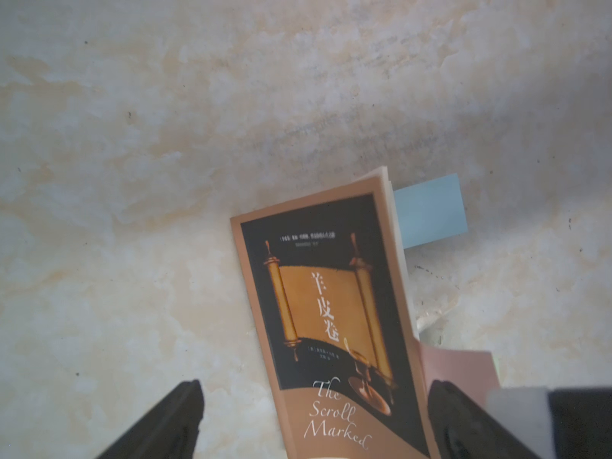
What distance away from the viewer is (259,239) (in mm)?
200

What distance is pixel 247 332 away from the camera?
8.70 inches

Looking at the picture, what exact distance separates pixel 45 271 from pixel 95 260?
3.5 cm

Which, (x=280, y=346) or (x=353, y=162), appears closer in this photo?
(x=280, y=346)

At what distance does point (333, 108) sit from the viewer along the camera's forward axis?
0.23 metres

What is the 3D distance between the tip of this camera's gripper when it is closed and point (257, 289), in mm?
125

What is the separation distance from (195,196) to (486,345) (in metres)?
0.31

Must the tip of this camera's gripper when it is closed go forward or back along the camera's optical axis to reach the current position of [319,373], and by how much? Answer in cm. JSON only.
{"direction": "forward", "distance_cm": 10.2}

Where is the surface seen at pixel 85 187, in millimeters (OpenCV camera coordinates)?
(-171, -30, 198)

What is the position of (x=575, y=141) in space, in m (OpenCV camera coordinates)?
(0.288, -0.088, 0.279)

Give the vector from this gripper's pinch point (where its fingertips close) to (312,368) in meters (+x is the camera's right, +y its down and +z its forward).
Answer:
(0.005, 0.049, 0.105)

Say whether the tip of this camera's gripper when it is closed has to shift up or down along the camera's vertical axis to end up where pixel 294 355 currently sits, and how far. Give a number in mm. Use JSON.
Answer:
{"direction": "down", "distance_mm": 42}

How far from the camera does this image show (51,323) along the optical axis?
0.20 metres

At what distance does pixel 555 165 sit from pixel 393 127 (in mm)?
187

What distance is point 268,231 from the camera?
0.624 feet

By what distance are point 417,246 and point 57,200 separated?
0.30 meters

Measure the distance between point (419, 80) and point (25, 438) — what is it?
433 millimetres

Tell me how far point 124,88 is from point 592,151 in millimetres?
462

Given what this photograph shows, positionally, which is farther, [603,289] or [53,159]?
[603,289]

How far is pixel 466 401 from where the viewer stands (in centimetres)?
7.7

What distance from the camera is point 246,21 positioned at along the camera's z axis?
0.22 meters

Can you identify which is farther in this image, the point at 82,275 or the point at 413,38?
the point at 413,38

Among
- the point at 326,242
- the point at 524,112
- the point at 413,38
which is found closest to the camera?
the point at 326,242

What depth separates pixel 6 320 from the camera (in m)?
0.19

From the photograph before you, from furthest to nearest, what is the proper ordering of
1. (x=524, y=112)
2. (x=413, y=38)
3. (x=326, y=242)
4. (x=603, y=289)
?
(x=603, y=289) > (x=524, y=112) > (x=413, y=38) > (x=326, y=242)

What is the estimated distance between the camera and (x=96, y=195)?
20.0 cm

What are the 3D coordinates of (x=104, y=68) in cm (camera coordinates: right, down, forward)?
(-15.5, -11.6, 20.0)
